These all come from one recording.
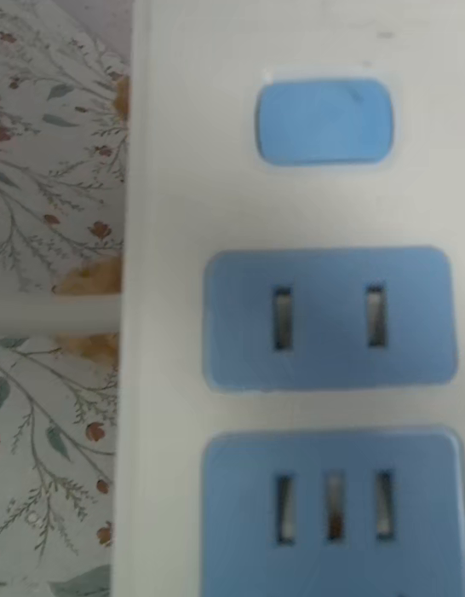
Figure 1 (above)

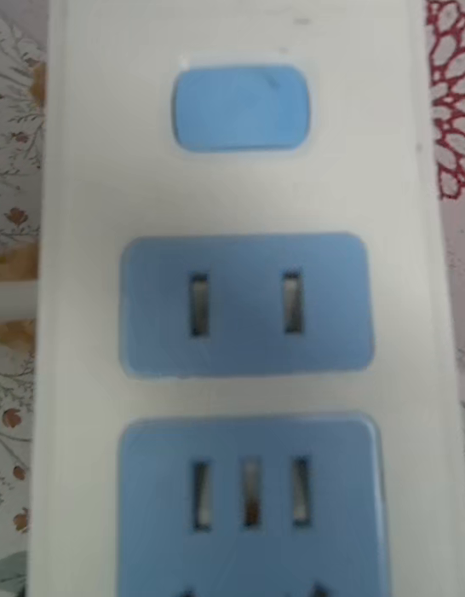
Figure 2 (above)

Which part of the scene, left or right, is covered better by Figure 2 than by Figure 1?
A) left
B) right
B)
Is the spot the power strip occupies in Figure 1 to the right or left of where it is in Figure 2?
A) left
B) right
B)
